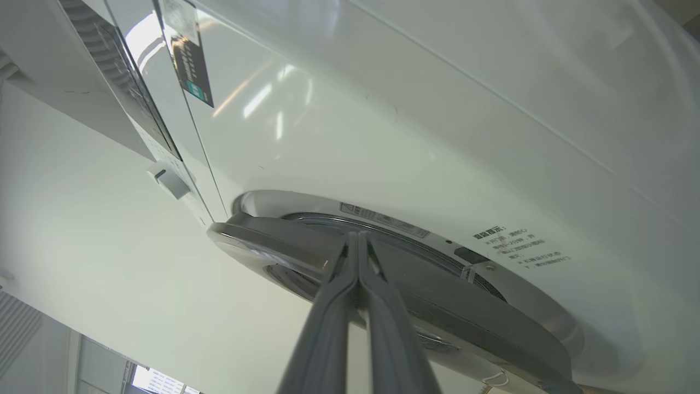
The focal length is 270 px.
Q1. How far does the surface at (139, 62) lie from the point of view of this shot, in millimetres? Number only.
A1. 184

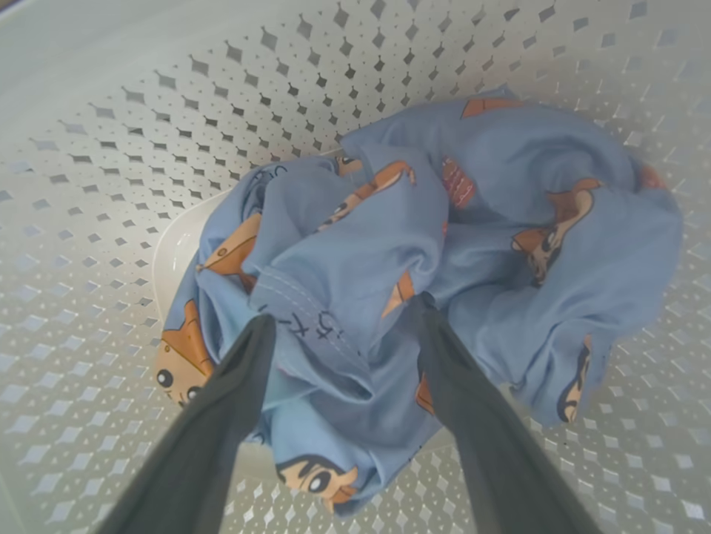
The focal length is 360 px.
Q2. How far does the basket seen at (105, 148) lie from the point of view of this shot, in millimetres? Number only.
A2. 124

